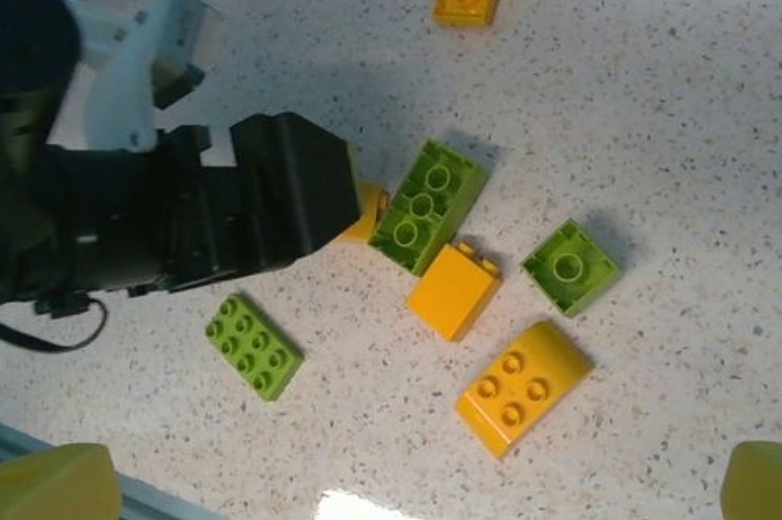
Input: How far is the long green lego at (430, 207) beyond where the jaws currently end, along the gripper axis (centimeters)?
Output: 22.6
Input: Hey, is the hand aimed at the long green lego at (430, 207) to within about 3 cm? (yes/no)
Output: No.
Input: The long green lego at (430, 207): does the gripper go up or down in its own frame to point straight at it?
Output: down
